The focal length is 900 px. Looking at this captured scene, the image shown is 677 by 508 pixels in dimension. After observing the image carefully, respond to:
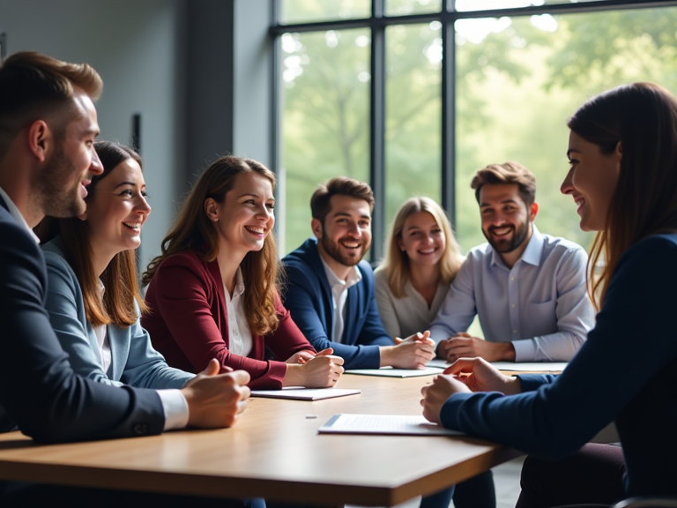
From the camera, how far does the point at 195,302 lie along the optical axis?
2.66 meters

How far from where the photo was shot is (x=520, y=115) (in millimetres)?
5631

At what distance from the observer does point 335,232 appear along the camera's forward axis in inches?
150

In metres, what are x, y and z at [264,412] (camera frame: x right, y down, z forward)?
(-0.17, 0.36, 2.03)

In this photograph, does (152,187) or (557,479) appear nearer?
(557,479)

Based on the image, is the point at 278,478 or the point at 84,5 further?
the point at 84,5

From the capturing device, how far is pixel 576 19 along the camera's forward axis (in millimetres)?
5471

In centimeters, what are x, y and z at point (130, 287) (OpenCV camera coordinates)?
(-55, 9, 238)

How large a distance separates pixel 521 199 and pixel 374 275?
758 millimetres

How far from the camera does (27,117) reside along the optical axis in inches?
66.9

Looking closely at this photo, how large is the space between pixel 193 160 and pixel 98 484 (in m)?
4.54

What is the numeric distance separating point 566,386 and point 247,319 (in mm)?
1561

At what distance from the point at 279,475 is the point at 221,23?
15.8ft

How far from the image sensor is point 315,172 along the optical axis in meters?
6.02

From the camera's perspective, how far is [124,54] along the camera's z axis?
5.22 m

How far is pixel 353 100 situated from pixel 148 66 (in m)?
1.34

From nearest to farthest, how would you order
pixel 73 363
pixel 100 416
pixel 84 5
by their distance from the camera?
pixel 100 416 < pixel 73 363 < pixel 84 5

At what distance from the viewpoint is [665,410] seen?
1.54m

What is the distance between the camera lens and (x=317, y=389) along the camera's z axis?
2.49 metres

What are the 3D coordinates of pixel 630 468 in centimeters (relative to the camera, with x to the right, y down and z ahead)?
(52, 38, 160)

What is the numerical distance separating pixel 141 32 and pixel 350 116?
1434 millimetres

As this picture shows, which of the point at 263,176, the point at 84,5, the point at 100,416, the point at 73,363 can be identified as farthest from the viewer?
the point at 84,5

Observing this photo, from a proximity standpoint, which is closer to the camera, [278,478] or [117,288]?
[278,478]
